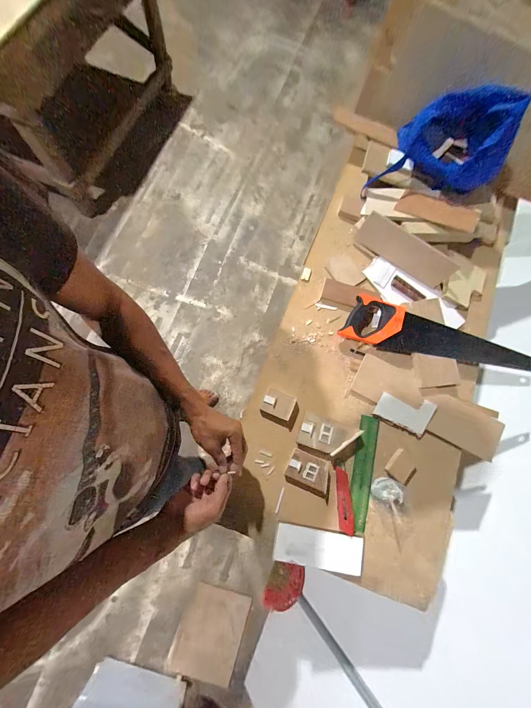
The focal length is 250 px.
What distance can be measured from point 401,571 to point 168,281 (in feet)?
5.161

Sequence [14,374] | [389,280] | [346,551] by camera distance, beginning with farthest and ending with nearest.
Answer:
[389,280] > [346,551] > [14,374]

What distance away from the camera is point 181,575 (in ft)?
3.936

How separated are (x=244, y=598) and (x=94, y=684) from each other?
639 millimetres

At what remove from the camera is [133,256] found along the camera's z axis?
1.559 metres

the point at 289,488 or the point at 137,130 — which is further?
the point at 137,130

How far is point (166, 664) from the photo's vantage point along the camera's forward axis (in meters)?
1.138

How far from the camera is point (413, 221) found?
63.6 centimetres

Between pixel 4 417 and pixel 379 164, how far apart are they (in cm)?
96.4

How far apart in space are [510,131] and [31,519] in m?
1.011

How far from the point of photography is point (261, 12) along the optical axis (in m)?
1.432

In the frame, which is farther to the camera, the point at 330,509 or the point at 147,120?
the point at 147,120

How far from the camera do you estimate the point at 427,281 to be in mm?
670

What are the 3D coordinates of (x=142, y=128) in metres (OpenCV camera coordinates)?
(-0.816, -1.496, 1.679)

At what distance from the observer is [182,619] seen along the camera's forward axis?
118.9 cm

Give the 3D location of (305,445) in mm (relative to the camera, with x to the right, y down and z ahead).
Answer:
(91, 209, 581)

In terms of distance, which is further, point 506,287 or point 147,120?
point 147,120

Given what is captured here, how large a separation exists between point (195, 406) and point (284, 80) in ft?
6.517

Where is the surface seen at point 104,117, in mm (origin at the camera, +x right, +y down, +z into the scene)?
(-1024, -1507, 1613)

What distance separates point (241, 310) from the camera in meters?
1.510

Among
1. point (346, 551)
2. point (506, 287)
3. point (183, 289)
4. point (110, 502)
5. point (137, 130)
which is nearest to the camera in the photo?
point (110, 502)

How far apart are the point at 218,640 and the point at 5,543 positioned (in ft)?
5.151

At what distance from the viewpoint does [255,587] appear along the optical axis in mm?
1212
